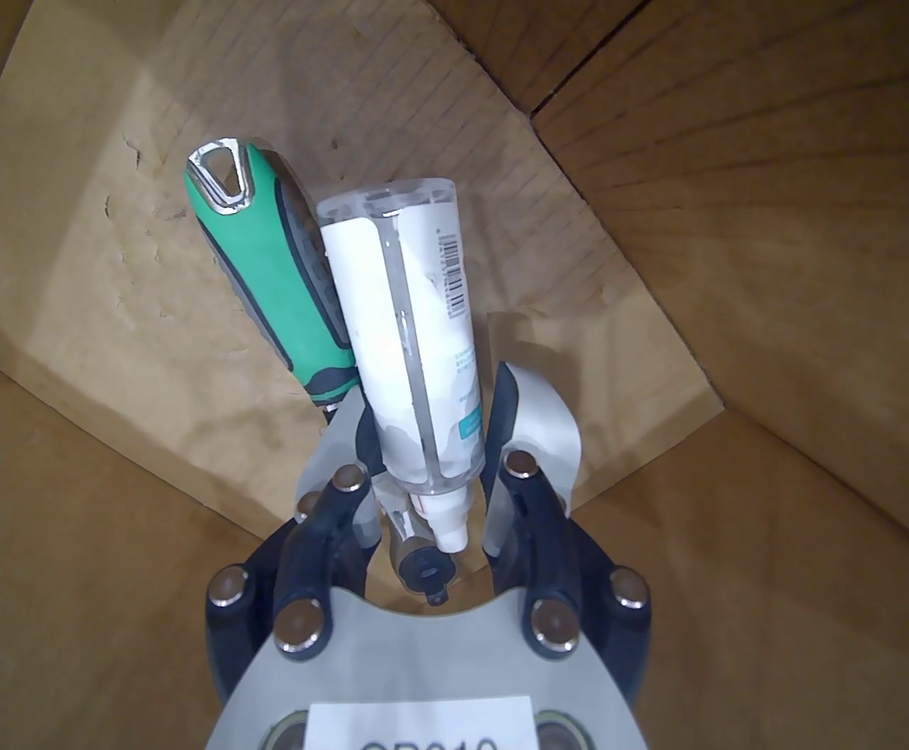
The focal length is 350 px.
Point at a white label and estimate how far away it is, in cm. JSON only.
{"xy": [484, 722], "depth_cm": 4.7}
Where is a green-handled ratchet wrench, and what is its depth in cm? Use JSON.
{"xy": [257, 235], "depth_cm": 10.7}
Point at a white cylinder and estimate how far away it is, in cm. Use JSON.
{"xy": [393, 241], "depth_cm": 8.3}
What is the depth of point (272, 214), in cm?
10.6
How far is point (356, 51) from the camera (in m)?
0.093
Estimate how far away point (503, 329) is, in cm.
13.7
